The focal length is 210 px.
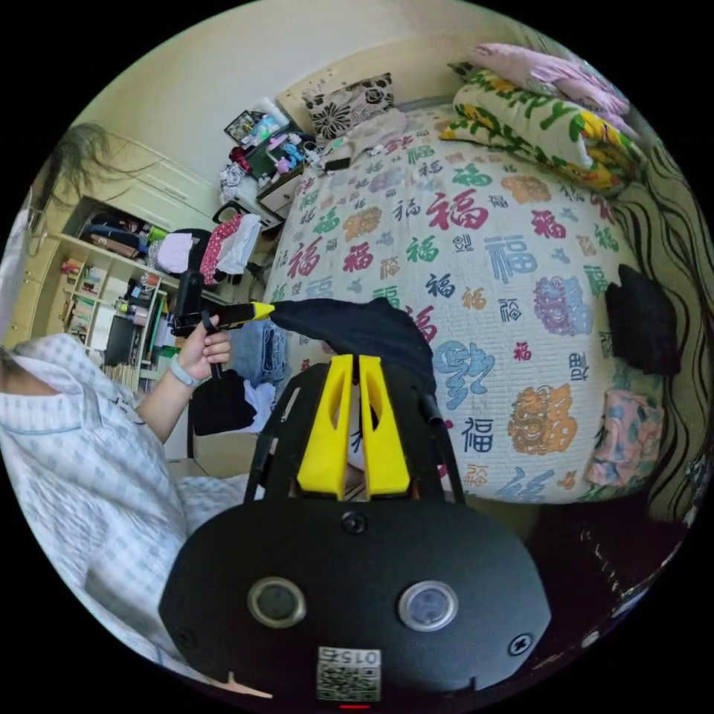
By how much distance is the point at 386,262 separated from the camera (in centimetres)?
67.1

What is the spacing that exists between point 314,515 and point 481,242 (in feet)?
2.41

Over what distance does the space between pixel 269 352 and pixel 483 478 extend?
0.81 m

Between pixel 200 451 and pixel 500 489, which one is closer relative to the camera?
pixel 500 489

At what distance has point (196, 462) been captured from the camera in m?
2.18

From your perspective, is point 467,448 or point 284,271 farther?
point 284,271

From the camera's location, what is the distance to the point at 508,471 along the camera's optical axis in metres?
0.40

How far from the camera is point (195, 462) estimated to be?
7.145ft

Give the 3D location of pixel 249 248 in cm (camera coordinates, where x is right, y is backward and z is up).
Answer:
(-75.8, -124.9, 80.8)

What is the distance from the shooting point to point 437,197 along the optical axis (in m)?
0.61

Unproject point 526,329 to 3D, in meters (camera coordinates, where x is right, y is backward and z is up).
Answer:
(0.437, -0.430, 0.084)

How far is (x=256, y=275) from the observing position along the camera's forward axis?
1.71 meters

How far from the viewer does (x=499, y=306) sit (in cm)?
47.2

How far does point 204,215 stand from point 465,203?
2640 millimetres

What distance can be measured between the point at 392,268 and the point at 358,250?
0.19m

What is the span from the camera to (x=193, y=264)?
128.3 centimetres

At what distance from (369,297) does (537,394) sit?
575 millimetres

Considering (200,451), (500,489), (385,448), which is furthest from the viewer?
(200,451)

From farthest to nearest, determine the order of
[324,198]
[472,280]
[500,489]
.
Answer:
[324,198], [472,280], [500,489]

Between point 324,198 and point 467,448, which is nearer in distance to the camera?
point 467,448

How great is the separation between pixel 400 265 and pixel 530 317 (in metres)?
0.43

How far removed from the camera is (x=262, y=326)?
0.76 metres

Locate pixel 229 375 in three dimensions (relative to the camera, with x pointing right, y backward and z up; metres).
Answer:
(-0.438, -0.647, -0.045)
